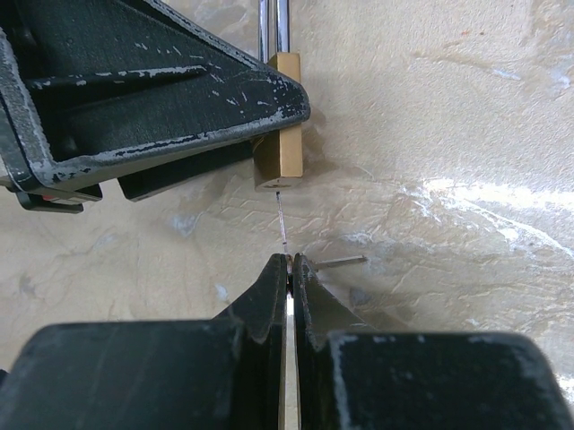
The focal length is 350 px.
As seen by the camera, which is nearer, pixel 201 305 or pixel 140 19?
pixel 140 19

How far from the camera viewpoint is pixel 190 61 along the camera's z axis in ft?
0.358

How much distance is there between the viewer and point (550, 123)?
134 mm

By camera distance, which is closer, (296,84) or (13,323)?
(296,84)

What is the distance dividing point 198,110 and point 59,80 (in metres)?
0.036

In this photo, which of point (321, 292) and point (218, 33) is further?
point (218, 33)

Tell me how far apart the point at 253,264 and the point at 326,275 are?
41 millimetres

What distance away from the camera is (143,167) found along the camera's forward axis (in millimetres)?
105

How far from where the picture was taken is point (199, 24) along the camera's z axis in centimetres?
21.4

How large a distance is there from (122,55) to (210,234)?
0.112 meters

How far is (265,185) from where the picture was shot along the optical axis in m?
0.145

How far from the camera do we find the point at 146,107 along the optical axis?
10.4cm

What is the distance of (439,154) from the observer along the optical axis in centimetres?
15.1

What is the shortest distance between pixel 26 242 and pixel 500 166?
1.067 feet

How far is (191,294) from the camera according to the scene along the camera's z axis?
202 millimetres

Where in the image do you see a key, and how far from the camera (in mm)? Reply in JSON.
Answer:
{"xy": [282, 223], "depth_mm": 180}

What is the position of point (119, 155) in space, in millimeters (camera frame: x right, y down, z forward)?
(-45, -17, 90)

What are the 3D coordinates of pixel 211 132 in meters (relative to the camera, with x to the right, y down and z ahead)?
(-0.025, -0.027, 0.107)
